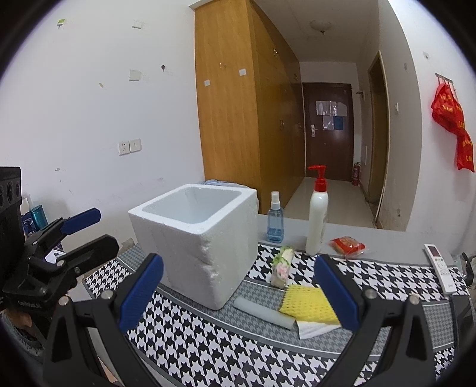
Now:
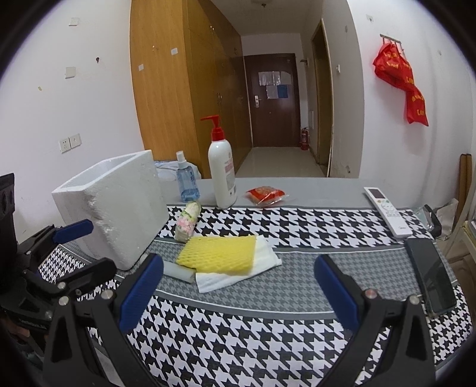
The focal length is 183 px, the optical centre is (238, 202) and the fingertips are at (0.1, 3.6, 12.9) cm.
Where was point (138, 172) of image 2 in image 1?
[245, 214]
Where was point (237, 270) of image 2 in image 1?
[334, 320]
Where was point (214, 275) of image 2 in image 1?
[314, 324]
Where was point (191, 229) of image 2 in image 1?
[287, 275]
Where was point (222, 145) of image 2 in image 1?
[324, 197]
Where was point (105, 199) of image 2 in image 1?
[217, 244]
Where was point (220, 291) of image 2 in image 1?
[318, 338]
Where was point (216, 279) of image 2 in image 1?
[316, 328]
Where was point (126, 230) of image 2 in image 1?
[226, 273]
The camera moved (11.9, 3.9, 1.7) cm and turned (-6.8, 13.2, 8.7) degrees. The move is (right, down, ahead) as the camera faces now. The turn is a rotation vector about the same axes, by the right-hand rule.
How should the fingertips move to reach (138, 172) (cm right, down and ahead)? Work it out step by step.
In image 1: (245, 214)
Lens distortion: too large to triangulate
Depth by eye ~ 28.4 cm
Right of the camera ~ -17.6 cm
Down from the camera ~ -5.3 cm
From the fingertips = (right, down, depth) - fingertips = (-17.6, -5.3, 28.4) - (0.1, 3.6, 12.9) = (-17.7, -8.9, 15.5) cm
Would the fingertips close on that exact spot? no
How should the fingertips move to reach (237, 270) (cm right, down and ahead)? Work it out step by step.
In image 1: (334, 320)
Lens distortion: too large to triangulate
Depth by eye ~ 23.3 cm
Right of the camera ~ 0.0 cm
Down from the camera ~ 9.2 cm
From the fingertips = (right, down, depth) - fingertips = (0.0, 9.2, 23.3) - (0.1, 3.6, 12.9) = (-0.1, 5.6, 10.4) cm
Would the fingertips close on that exact spot? no
